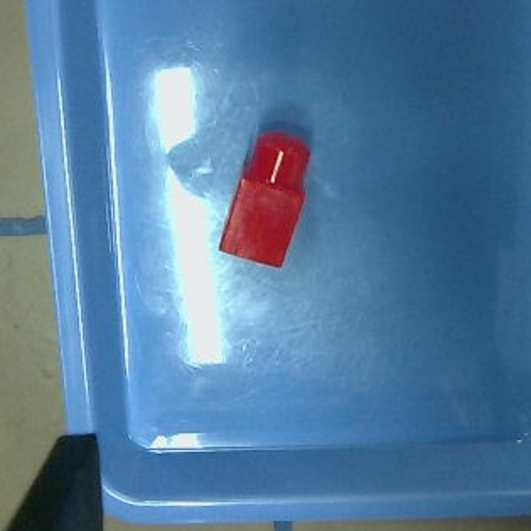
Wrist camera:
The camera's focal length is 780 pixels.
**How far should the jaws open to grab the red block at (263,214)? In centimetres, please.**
About 3.0 centimetres

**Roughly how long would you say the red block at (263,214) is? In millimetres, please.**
About 59 millimetres

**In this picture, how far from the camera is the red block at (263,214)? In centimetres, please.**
About 34.8 centimetres

